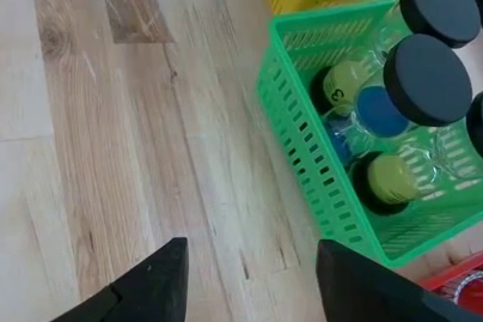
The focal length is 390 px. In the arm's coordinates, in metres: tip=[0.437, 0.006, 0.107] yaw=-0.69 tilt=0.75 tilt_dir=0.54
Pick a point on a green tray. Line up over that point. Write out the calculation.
Green tray: at (313, 36)
Going straight down, the gripper lands at: (171, 290)
Offset right in the picture ≈ 0.075 m
Offset up in the picture ≈ 0.154 m
Picture right, in the arm's axes = (cos(yaw), sin(yaw)) = (cos(-0.69), sin(-0.69)) = (0.771, -0.637)
Picture up, in the arm's axes = (-sin(yaw), cos(yaw)) = (0.637, 0.771)
Move = offset right × picture right + offset up × picture up = 0.075 × (0.771, -0.637) + 0.154 × (0.637, 0.771) = (0.156, 0.071) m
New position = tip + move = (0.437, 0.006) + (0.156, 0.071) = (0.593, 0.077) m
Distance to move = √(0.156² + 0.071²) = 0.171 m
Lined up before moving (within 0.02 m)? 0.171 ≥ 0.02, so no
